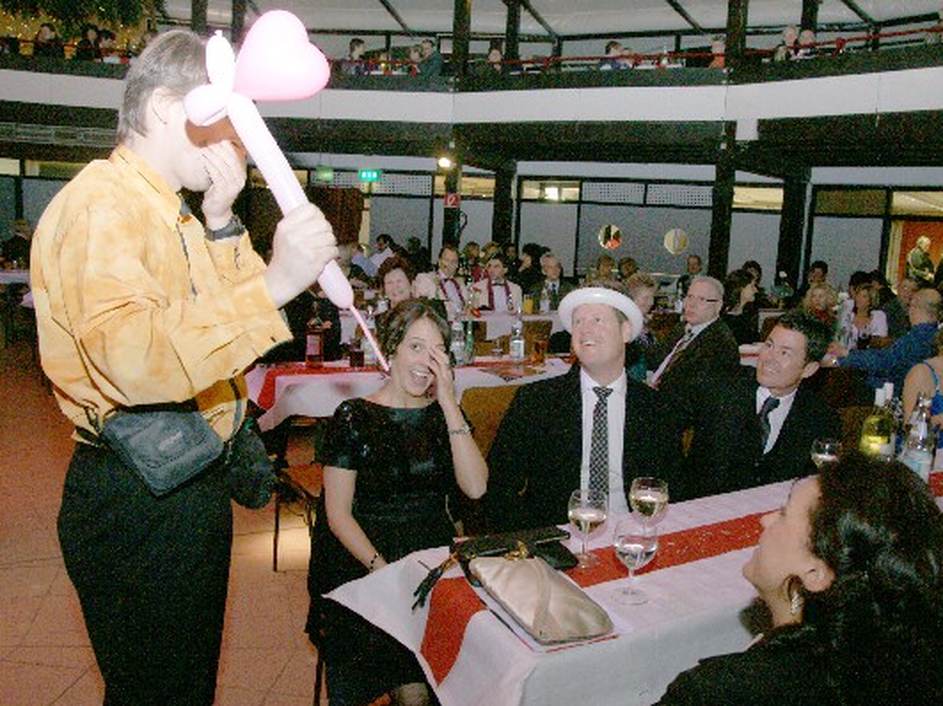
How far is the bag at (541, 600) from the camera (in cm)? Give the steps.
Edges: (469, 563), (614, 630)
True span ≈ 29.6 cm
Span in pixels = sqrt((614 - 469)^2 + (630 - 563)^2) = 160 px
Focal length ≈ 710 px
Distance from the camera = focal length * true span / span in pixels = 710 * 29.6 / 160 = 131.3 cm
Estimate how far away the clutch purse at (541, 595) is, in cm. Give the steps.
Edges: (469, 563), (613, 631)
True span ≈ 29.6 cm
Span in pixels = sqrt((613 - 469)^2 + (631 - 563)^2) = 159 px
Distance from the camera = focal length * true span / span in pixels = 710 * 29.6 / 159 = 132.2 cm
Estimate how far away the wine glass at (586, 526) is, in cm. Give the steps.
Edges: (577, 490), (593, 565)
True span ≈ 17.0 cm
Span in pixels = sqrt((593 - 577)^2 + (565 - 490)^2) = 77 px
Distance from the camera = focal length * true span / span in pixels = 710 * 17.0 / 77 = 156.8 cm
